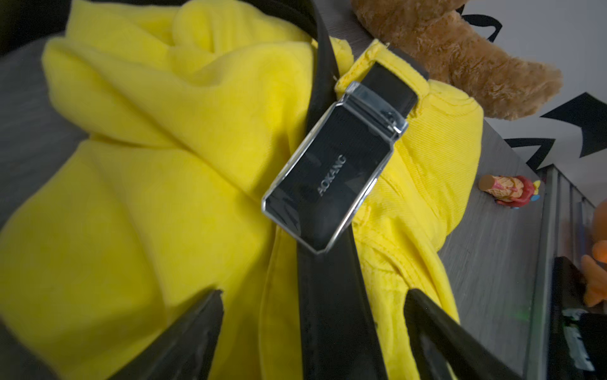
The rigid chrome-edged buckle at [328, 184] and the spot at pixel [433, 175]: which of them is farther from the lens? The spot at pixel [433, 175] is the farther one.
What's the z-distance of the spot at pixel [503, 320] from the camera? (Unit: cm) It's roughly 23 cm from the lens.
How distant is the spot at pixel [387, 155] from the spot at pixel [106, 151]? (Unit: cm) About 14 cm.
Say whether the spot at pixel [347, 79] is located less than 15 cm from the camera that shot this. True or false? true
